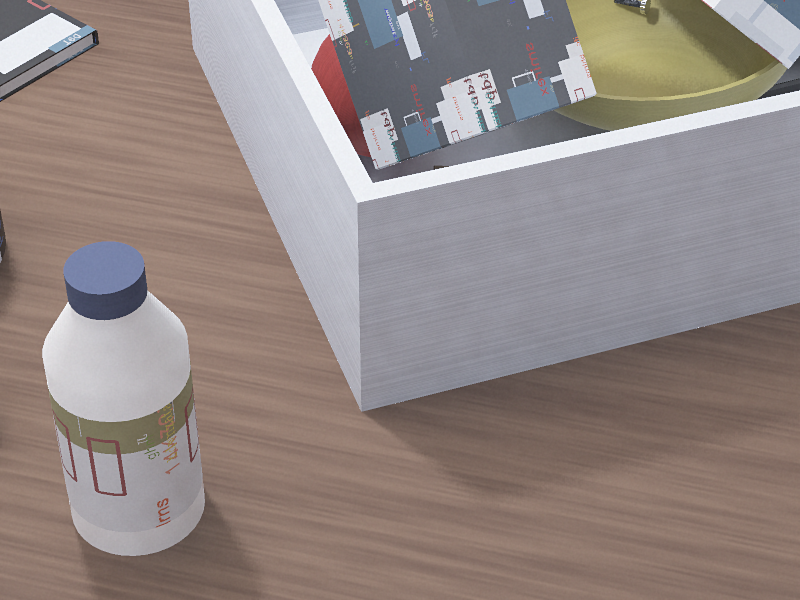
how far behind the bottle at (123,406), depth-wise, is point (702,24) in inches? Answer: 11.8 inches
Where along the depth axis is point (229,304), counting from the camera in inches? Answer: 33.7 inches
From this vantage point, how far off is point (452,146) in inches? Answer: 37.1 inches
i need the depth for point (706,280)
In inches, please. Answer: 32.5 inches
